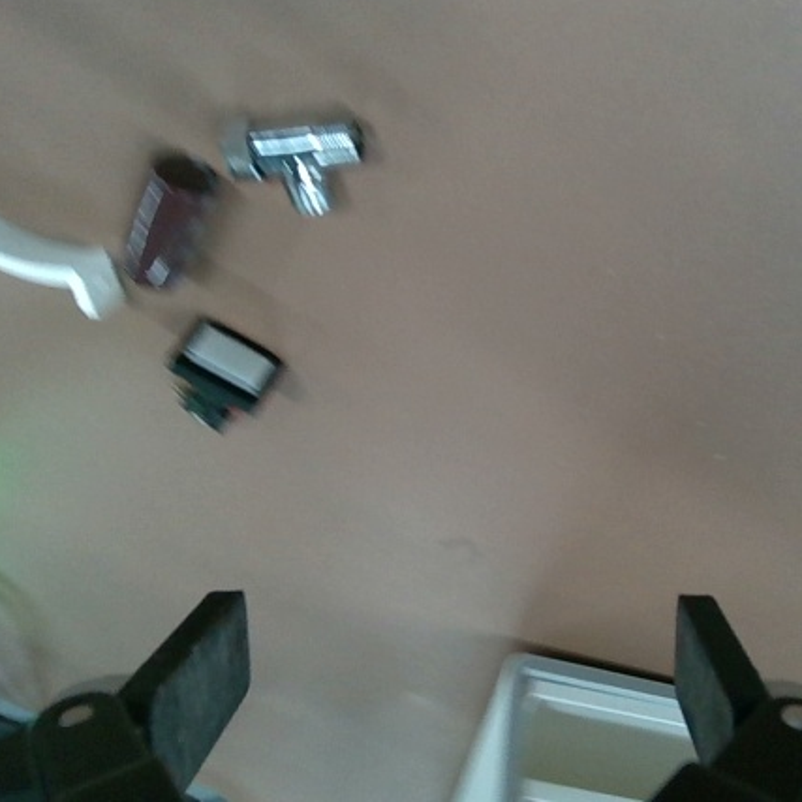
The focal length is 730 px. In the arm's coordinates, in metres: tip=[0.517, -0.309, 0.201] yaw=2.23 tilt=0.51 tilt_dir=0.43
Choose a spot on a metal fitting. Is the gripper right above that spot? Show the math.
Metal fitting: at (295, 154)
Spot straight below the gripper: (536, 245)
Offset right in the picture ≈ -0.101 m
Offset up in the picture ≈ 0.046 m
Picture right, in the arm's axes = (cos(yaw), sin(yaw)) = (cos(2.23), sin(2.23)) = (-0.612, 0.790)
Picture up, in the arm's axes = (-sin(yaw), cos(yaw)) = (-0.790, -0.612)
Move = offset right × picture right + offset up × picture up = -0.101 × (-0.612, 0.790) + 0.046 × (-0.790, -0.612) = (0.025, -0.108) m
Goal = tip + move = (0.517, -0.309) + (0.025, -0.108) = (0.542, -0.417) m
Distance to move = √(0.025² + (-0.108)²) = 0.111 m
Lined up (within 0.02 m)? 0.111 ≥ 0.02, so no
